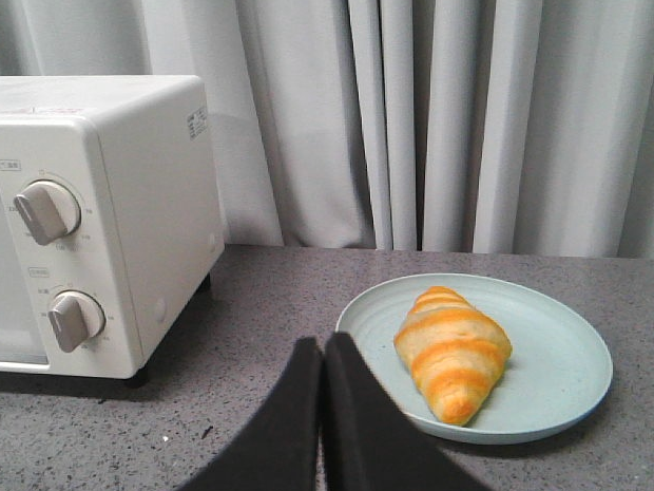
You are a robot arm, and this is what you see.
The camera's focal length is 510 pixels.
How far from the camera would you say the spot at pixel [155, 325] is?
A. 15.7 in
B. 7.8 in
A

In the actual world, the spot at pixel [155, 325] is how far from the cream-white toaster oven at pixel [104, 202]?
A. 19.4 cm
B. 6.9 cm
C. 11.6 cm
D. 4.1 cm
C

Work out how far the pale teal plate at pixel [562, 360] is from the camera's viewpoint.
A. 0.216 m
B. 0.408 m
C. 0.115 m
B

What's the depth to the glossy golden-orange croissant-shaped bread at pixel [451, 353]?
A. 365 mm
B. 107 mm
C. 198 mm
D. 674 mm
A

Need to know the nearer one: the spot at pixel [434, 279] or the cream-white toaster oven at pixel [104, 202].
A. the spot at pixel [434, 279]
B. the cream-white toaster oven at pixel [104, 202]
B

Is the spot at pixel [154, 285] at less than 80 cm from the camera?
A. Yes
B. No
A

